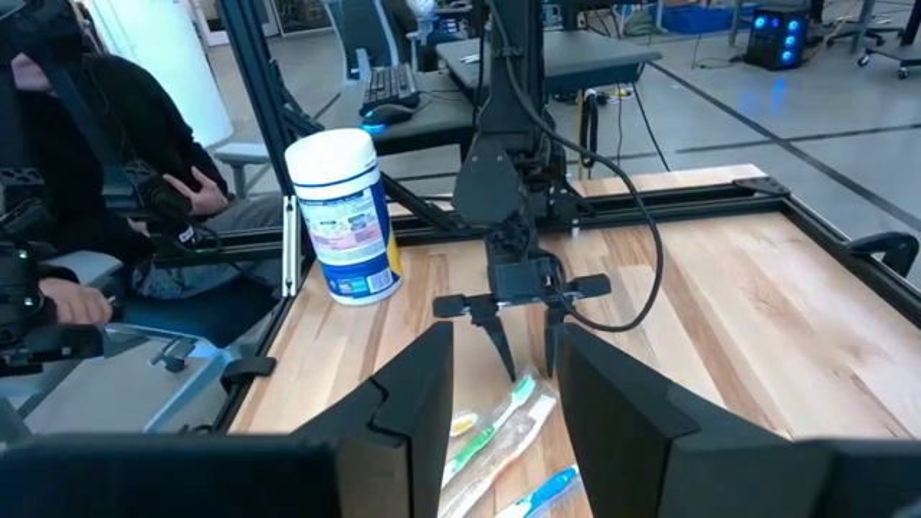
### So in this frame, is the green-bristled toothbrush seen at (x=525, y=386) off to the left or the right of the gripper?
right

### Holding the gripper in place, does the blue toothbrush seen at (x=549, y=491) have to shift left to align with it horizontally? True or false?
true

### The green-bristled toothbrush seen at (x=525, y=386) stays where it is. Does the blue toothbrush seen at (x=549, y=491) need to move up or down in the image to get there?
up

